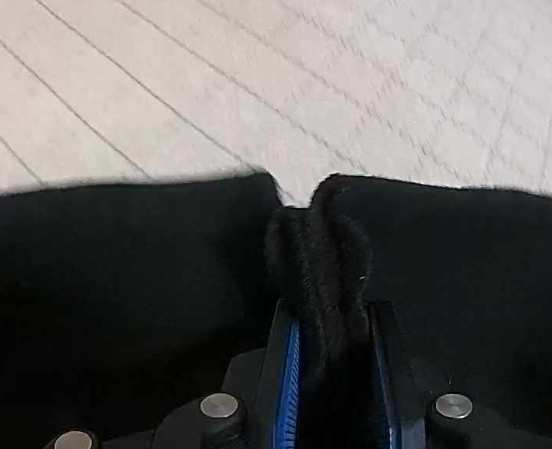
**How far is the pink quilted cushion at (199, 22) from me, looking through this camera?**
247 millimetres

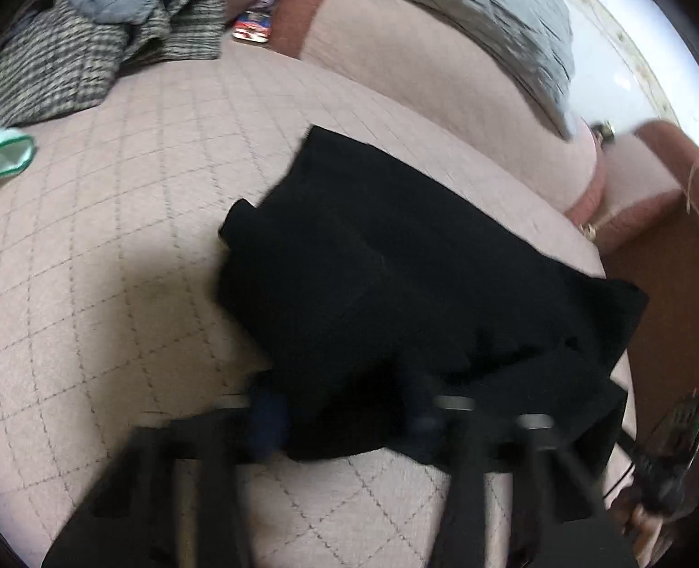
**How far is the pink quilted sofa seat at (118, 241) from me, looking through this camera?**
124 millimetres

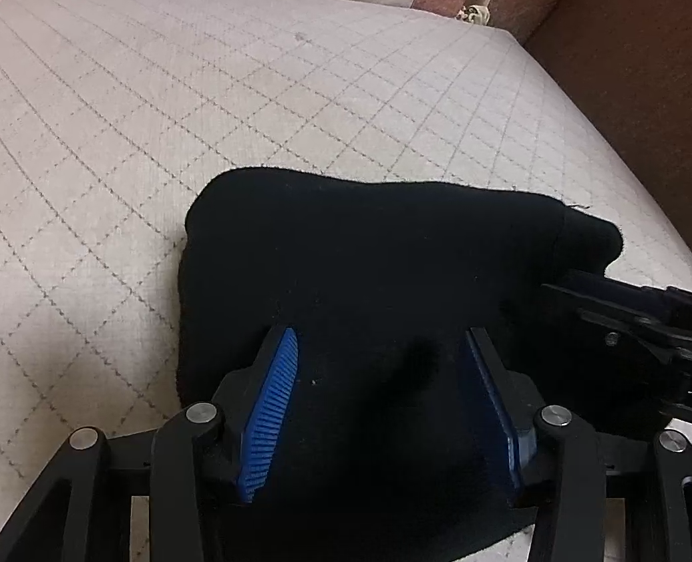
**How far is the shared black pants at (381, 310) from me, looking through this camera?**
140 millimetres

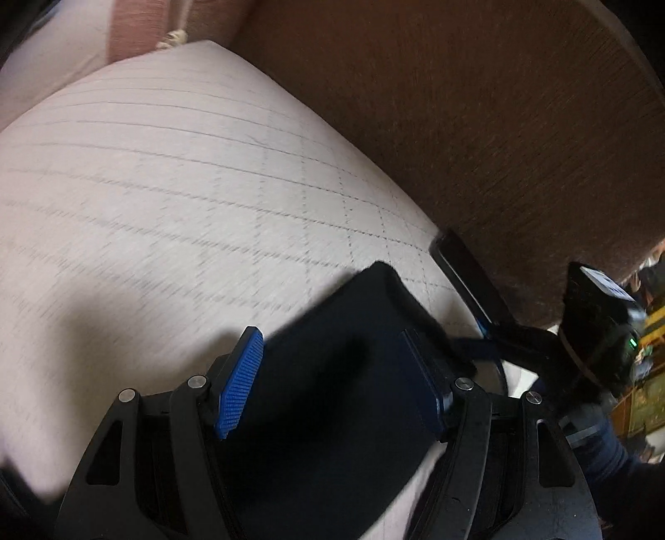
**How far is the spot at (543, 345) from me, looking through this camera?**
152 millimetres

